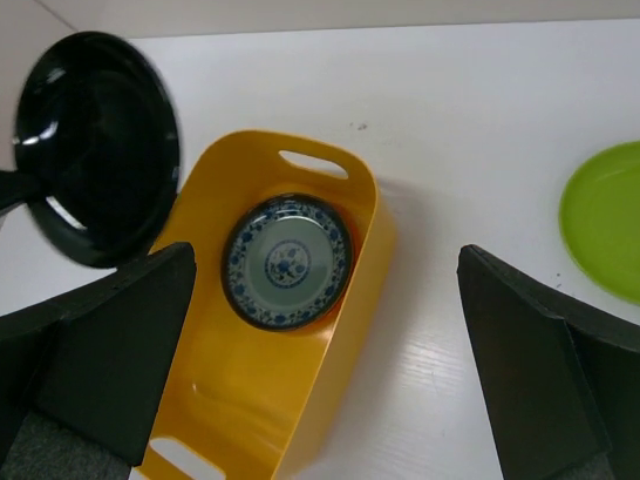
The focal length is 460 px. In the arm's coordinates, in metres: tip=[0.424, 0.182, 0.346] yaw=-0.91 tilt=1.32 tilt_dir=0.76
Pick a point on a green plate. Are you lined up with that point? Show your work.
Green plate: at (632, 216)
Spot straight below the gripper: (465, 352)
Offset right in the picture ≈ 0.160 m
Offset up in the picture ≈ 0.110 m
Picture right, in the arm's axes = (cos(yaw), sin(yaw)) = (cos(-0.91), sin(-0.91)) = (0.614, -0.790)
Picture up, in the arm's axes = (-sin(yaw), cos(yaw)) = (0.790, 0.614)
Move = offset right × picture right + offset up × picture up = 0.160 × (0.614, -0.790) + 0.110 × (0.790, 0.614) = (0.185, -0.059) m
Target = tip + move = (0.424, 0.182) + (0.185, -0.059) = (0.609, 0.123) m
Length of the move = √(0.185² + (-0.059)²) = 0.194 m
Lined up (within 0.02 m)? 0.194 ≥ 0.02, so no
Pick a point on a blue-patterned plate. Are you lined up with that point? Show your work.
Blue-patterned plate: at (288, 250)
Spot straight below the gripper: (465, 352)
Offset right in the picture ≈ -0.176 m
Offset up in the picture ≈ 0.110 m
Picture right, in the arm's axes = (cos(yaw), sin(yaw)) = (cos(-0.91), sin(-0.91)) = (0.614, -0.790)
Picture up, in the arm's axes = (-sin(yaw), cos(yaw)) = (0.790, 0.614)
Move = offset right × picture right + offset up × picture up = -0.176 × (0.614, -0.790) + 0.110 × (0.790, 0.614) = (-0.021, 0.207) m
Target = tip + move = (0.424, 0.182) + (-0.021, 0.207) = (0.403, 0.389) m
Length of the move = √((-0.021)² + 0.207²) = 0.208 m
Lined up (within 0.02 m)? 0.208 ≥ 0.02, so no
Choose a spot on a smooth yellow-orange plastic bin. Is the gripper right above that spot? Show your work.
Smooth yellow-orange plastic bin: at (252, 397)
Spot straight below the gripper: (465, 352)
Offset right in the picture ≈ -0.221 m
Offset up in the picture ≈ -0.038 m
Picture right, in the arm's axes = (cos(yaw), sin(yaw)) = (cos(-0.91), sin(-0.91)) = (0.614, -0.790)
Picture up, in the arm's axes = (-sin(yaw), cos(yaw)) = (0.790, 0.614)
Move = offset right × picture right + offset up × picture up = -0.221 × (0.614, -0.790) + (-0.038) × (0.790, 0.614) = (-0.166, 0.151) m
Target = tip + move = (0.424, 0.182) + (-0.166, 0.151) = (0.258, 0.333) m
Length of the move = √((-0.166)² + 0.151²) = 0.224 m
Lined up (within 0.02 m)? 0.224 ≥ 0.02, so no
